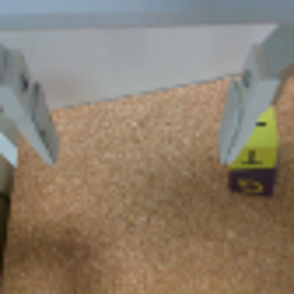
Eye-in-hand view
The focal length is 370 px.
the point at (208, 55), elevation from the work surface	34 mm
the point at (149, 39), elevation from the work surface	64 mm
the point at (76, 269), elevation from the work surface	0 mm
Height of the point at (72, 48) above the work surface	67 mm
